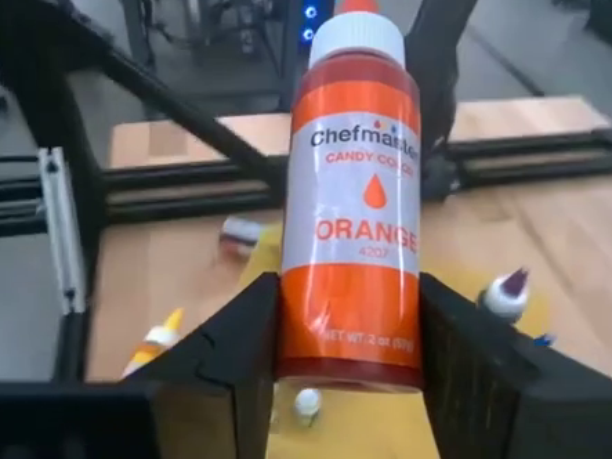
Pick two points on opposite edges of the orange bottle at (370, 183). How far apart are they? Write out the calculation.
Real span ≈ 3.0 cm
Edge pixels: (287, 181), (419, 185)
Span in the image = √((419 − 287)² + (185 − 181)²) = 132 px
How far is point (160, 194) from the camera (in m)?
0.517
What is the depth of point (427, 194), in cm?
53.4
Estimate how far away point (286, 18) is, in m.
1.716
